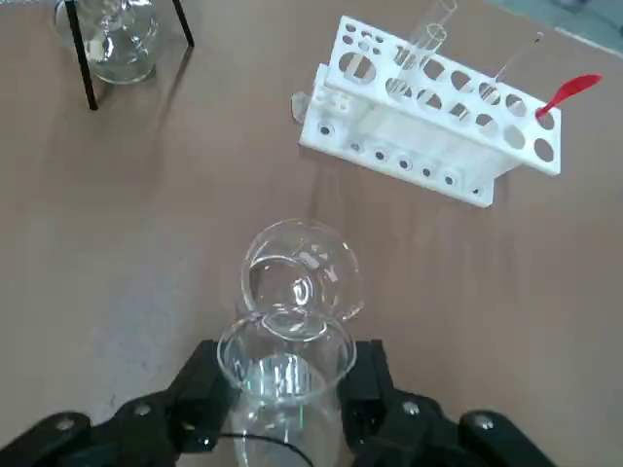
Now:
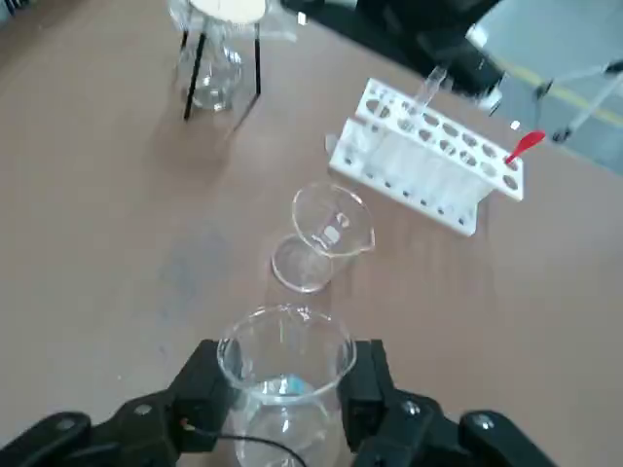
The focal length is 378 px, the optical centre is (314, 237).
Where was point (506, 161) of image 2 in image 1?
[539, 114]
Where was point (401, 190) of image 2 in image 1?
[397, 159]
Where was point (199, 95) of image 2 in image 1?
[104, 70]
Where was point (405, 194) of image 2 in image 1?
[402, 163]
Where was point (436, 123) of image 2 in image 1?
[442, 73]
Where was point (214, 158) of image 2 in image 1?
[143, 160]
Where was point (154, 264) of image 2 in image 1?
[86, 333]
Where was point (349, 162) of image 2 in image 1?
[327, 132]
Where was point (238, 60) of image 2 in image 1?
[147, 3]
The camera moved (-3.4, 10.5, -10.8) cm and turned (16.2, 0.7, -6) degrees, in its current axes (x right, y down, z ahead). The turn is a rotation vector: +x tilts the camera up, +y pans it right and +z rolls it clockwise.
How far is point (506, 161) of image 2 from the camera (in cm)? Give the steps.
In image 1: (539, 114)
Lens distortion: small
Corrected for the turn = (539, 114) rotated by (-16.2, -0.7, 6) degrees = (529, 248)
Shift in y = 248 - 161 = 87 px
Pixels from centre = 248 - 237 = 11 px
Depth = (focal length * move down - pixels from centre * move ahead) / shift = (378 * 10.5 - 11 * (-10.8)) / 87 = (3969 - (-118.8)) / 87 = 4087.8 / 87 = 47.0 cm
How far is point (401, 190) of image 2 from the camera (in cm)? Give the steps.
In image 1: (397, 159)
Lens distortion: small
Corrected for the turn = (397, 159) rotated by (-16.2, -0.7, 6) degrees = (393, 276)
Shift in y = 276 - 190 = 86 px
Pixels from centre = 276 - 237 = 39 px
Depth = (focal length * move down - pixels from centre * move ahead) / shift = (378 * 10.5 - 39 * (-10.8)) / 86 = (3969 - (-421.2)) / 86 = 4390.2 / 86 = 51.0 cm
